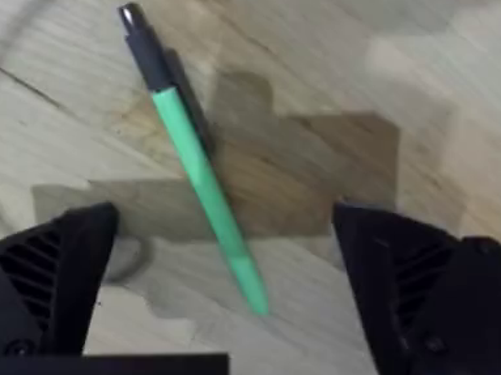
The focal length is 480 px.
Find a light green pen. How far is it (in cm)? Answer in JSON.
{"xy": [141, 38], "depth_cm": 17.5}
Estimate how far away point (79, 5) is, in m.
0.176
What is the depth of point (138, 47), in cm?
17.7
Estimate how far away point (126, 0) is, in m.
0.176
